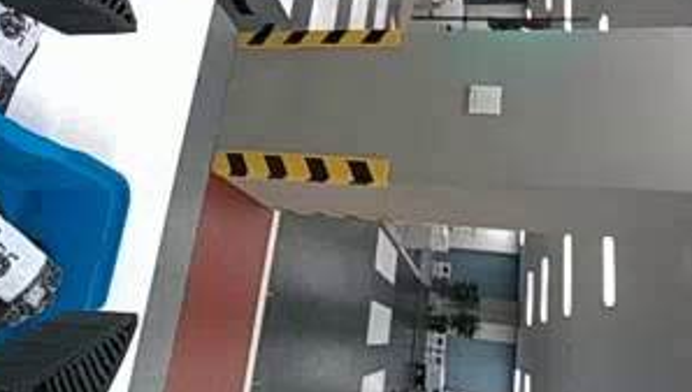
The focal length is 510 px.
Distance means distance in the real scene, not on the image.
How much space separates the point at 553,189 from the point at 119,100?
1.726 meters

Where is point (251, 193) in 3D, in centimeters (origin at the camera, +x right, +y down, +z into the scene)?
(-49.1, -1.4, 260.0)

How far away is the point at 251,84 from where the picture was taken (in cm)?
230.4

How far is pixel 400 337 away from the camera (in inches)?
366.11

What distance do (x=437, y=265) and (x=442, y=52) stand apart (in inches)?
423.22

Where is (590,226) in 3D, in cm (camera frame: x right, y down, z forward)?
(113.3, 13.7, 240.8)

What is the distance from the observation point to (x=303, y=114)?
7.220ft

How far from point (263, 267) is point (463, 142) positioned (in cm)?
153.6

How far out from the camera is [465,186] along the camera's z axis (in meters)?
2.000

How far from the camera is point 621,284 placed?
5.471 m

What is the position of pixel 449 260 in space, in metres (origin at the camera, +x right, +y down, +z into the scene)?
(2.478, 1.563, 12.477)

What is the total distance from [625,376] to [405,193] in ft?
13.782

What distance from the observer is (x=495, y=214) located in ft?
7.858

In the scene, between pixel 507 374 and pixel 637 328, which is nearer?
pixel 637 328

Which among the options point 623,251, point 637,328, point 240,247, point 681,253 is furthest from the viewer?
point 623,251

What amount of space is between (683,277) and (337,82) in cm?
326.7

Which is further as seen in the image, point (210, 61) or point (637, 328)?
point (637, 328)

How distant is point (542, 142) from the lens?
1.952 metres

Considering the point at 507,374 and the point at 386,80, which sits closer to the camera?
the point at 386,80

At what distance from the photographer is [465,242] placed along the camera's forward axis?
12.289 meters

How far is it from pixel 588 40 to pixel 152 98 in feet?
6.377

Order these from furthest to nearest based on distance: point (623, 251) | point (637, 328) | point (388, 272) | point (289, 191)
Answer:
point (388, 272) > point (623, 251) > point (637, 328) > point (289, 191)

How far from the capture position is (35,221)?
0.440 metres
